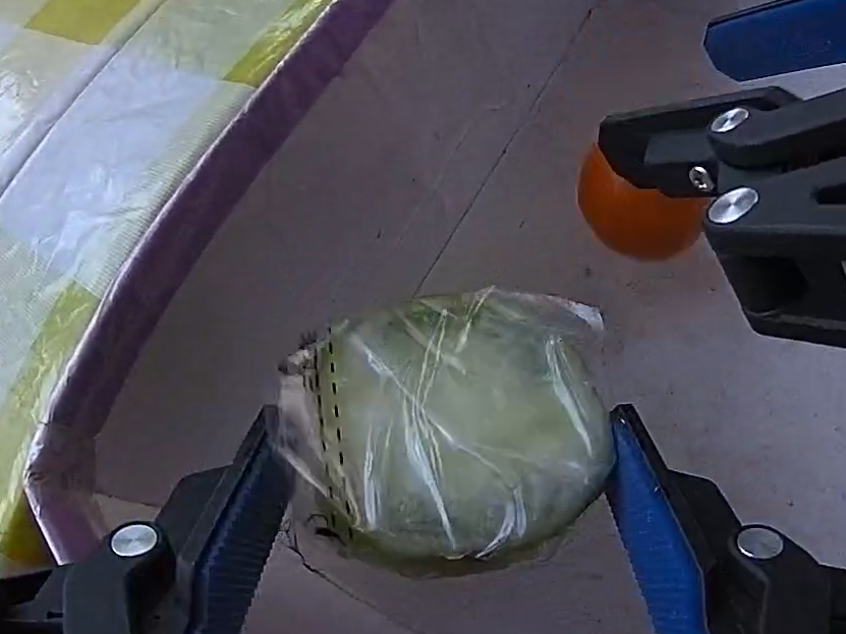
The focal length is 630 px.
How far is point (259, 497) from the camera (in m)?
0.093
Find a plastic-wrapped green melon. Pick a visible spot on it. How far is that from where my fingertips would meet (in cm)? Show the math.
Where the fingertips would meet: at (447, 427), depth ≈ 13.1 cm
Plastic-wrapped green melon: at (456, 435), depth ≈ 10.7 cm
Forward = object depth - fingertip depth = 10.7 - 13.1 = -2.4 cm
Right of the fingertips ≈ 0.2 cm
Down from the fingertips ≈ -0.5 cm
Distance = √(forward² + right² + down²) = √((-2.4)² + 0.2² + (-0.5)²) = 2.5 cm
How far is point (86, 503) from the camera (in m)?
0.096
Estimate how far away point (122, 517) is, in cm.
10.6
